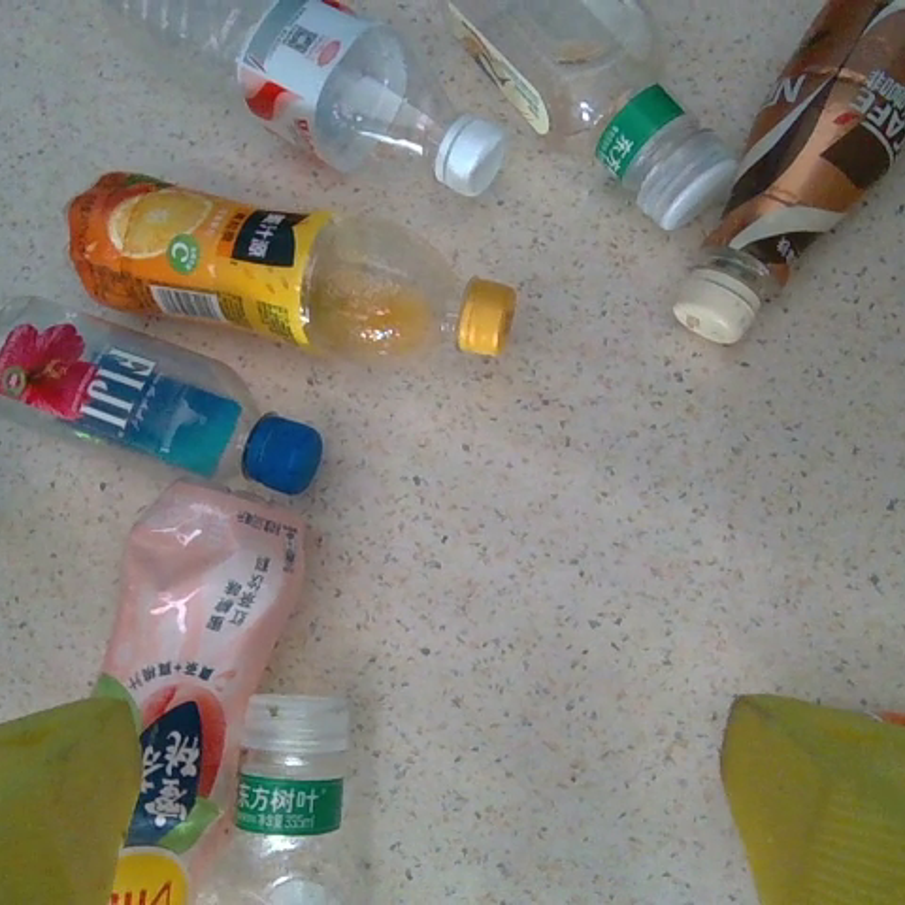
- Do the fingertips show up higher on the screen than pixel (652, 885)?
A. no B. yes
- B.
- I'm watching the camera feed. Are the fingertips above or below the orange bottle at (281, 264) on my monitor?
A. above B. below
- B.
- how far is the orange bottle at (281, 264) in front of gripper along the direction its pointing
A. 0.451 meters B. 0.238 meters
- B.
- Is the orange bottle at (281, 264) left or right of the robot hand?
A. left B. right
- A.
